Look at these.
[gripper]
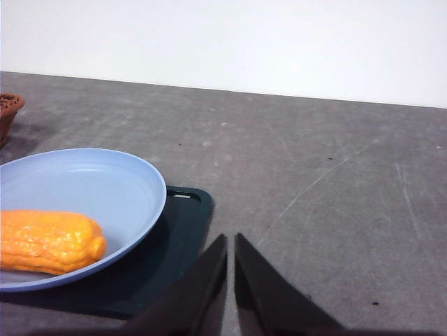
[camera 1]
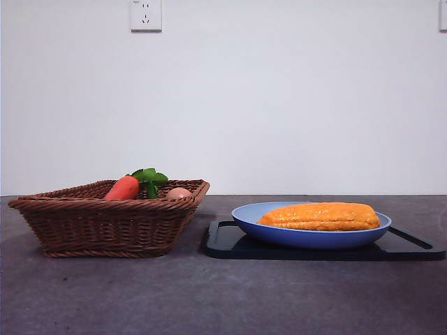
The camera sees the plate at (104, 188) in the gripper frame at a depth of 0.36 m.
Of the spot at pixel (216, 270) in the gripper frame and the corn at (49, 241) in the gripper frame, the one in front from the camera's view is the spot at pixel (216, 270) in the gripper frame.
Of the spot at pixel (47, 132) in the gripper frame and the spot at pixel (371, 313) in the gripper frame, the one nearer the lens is the spot at pixel (371, 313) in the gripper frame.
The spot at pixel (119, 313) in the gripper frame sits 0.23 m from the camera.
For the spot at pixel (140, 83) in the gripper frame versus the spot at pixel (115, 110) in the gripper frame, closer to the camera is the spot at pixel (115, 110) in the gripper frame.
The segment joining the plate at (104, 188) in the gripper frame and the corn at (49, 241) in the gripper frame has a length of 0.13 m.
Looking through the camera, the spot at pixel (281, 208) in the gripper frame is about 0.36 m away.
